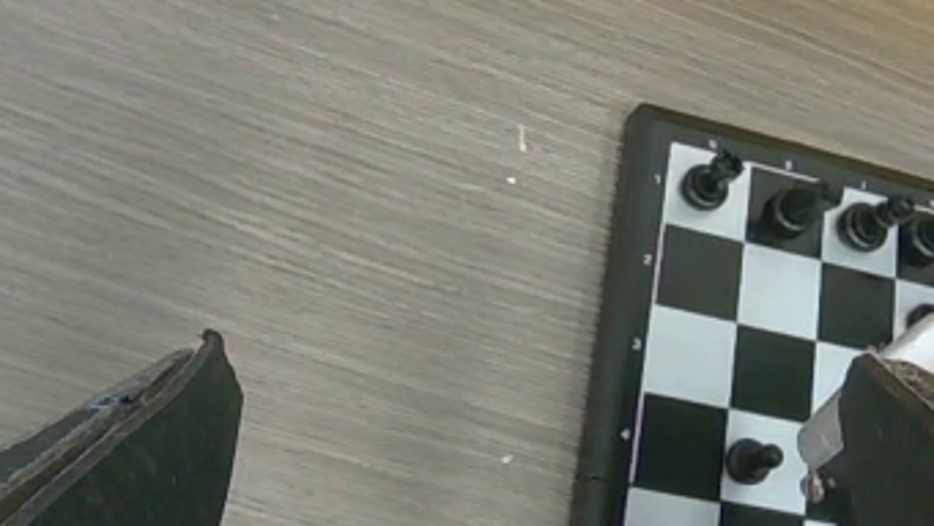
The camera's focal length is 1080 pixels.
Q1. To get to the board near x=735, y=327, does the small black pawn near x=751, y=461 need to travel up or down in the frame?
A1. up

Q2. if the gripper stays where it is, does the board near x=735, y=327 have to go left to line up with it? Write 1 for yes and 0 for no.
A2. 1

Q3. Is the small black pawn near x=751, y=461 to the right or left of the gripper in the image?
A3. right

